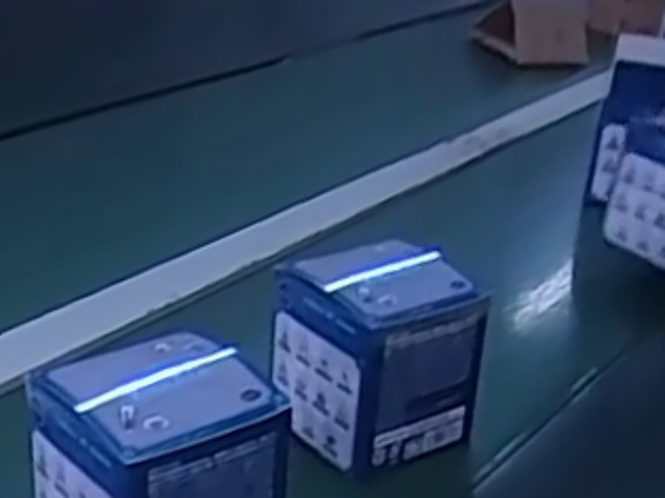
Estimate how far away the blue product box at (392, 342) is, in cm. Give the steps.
Edges: (383, 240), (382, 469)
True span ≈ 12.1 cm
Apparent span = √((383 - 382)² + (469 - 240)²) = 229 px
Focal length ≈ 1210 px
Distance from the camera = focal length × true span / apparent span = 1210 × 12.1 / 229 = 63.9 cm
